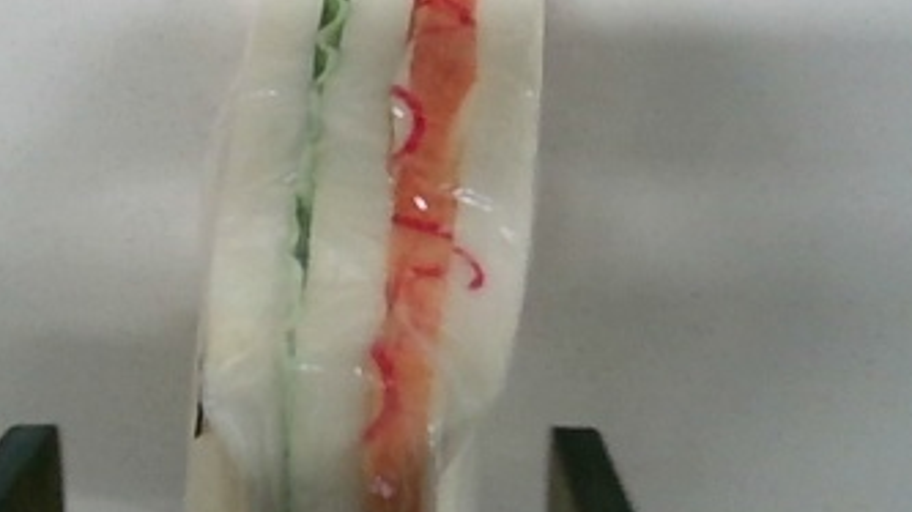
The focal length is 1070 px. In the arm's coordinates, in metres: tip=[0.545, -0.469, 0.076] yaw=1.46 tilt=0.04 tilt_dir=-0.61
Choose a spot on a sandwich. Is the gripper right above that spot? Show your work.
Sandwich: at (382, 302)
Where the gripper would land: (312, 461)
Gap right in the picture ≈ 0.011 m
Gap up in the picture ≈ 0.027 m
Picture right, in the arm's axes = (cos(yaw), sin(yaw)) = (cos(1.46), sin(1.46)) = (0.111, 0.994)
Picture up, in the arm's axes = (-sin(yaw), cos(yaw)) = (-0.994, 0.111)
Move = gap right * picture right + gap up * picture up = 0.011 * (0.111, 0.994) + 0.027 * (-0.994, 0.111) = (-0.026, 0.014) m
Target = tip + move = (0.545, -0.469) + (-0.026, 0.014) = (0.519, -0.455) m
Distance to move = sqrt((-0.026)^2 + 0.014^2) = 0.030 m
Lined up (within 0.02 m)? 0.030 >= 0.02, so no
